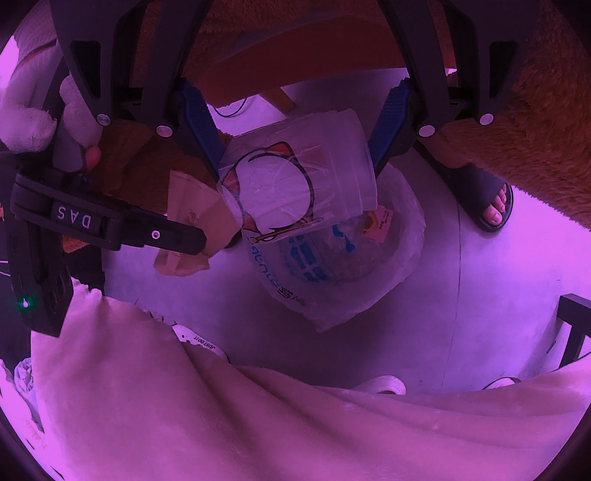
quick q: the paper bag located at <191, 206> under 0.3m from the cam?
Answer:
Yes.
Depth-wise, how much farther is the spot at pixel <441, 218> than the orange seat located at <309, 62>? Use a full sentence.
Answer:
Relative to the orange seat located at <309, 62>, the spot at pixel <441, 218> is further back by 0.11m.
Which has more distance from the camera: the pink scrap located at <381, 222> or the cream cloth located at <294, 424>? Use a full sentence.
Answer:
Comparing the cream cloth located at <294, 424> with the pink scrap located at <381, 222>, the object at greater depth is the pink scrap.
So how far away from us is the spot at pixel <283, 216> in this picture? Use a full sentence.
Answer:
The spot at pixel <283, 216> lies at roughly 0.11m from the camera.
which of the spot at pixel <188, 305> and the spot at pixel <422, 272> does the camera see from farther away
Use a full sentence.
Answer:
Of the two, the spot at pixel <188, 305> and the spot at pixel <422, 272>, the farther is the spot at pixel <188, 305>.
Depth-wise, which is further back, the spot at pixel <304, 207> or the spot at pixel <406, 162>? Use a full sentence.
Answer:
Depth comparison of the spot at pixel <304, 207> and the spot at pixel <406, 162>: the farther is the spot at pixel <406, 162>.
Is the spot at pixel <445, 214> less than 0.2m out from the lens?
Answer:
No.
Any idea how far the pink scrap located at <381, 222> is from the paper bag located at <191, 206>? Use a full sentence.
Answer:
The estimated distance from the paper bag located at <191, 206> to the pink scrap located at <381, 222> is 0.31m.
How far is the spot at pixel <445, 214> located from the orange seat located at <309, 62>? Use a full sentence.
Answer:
The segment joining the spot at pixel <445, 214> and the orange seat located at <309, 62> has a length of 0.34m.
